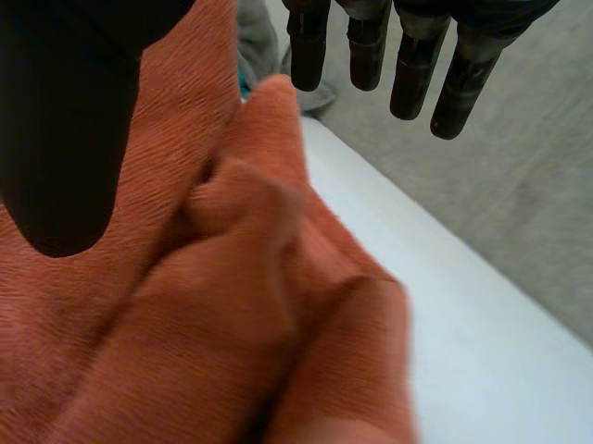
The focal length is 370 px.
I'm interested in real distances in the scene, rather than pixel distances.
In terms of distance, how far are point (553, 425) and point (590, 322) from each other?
0.257 metres

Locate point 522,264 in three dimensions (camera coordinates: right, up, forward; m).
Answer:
(0.323, -0.064, 0.512)

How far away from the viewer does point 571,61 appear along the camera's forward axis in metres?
0.474

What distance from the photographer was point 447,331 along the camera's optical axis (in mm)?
314

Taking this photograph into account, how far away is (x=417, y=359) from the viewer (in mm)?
261

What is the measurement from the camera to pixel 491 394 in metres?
0.269

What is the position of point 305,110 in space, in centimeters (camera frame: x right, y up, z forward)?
(2.4, 22.2, 74.6)

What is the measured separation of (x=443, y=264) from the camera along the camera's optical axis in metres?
0.446

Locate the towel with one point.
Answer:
[233,306]

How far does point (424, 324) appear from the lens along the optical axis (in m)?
0.306

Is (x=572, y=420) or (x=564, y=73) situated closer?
(x=572, y=420)

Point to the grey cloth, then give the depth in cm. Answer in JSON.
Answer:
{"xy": [260, 38], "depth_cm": 62.7}

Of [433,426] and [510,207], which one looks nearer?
[433,426]

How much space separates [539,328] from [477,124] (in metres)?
0.304

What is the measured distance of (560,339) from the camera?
433mm

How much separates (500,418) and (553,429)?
57 mm

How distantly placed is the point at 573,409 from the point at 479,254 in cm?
26.8

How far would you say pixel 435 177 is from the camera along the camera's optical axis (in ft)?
1.979
